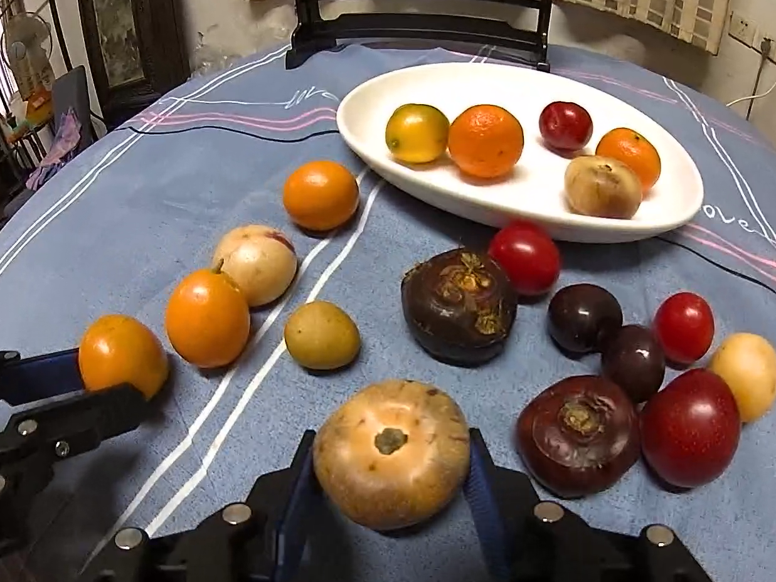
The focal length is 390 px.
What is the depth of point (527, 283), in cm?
15.2
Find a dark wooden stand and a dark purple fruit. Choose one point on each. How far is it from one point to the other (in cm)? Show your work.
Dark wooden stand: at (419, 27), depth ~ 40.4 cm
Dark purple fruit: at (458, 308), depth ~ 13.4 cm
Gap across the image ~ 42.5 cm
Depth gap = 40.4 - 13.4 = 27.0 cm
Straight-line distance = sqrt(gap across the image**2 + depth gap**2) = sqrt(42.5**2 + 27.0**2) = 50.4 cm
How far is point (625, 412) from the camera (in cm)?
10.6
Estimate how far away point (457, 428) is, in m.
0.10
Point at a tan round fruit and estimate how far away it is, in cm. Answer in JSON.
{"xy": [392, 454], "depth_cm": 9.7}
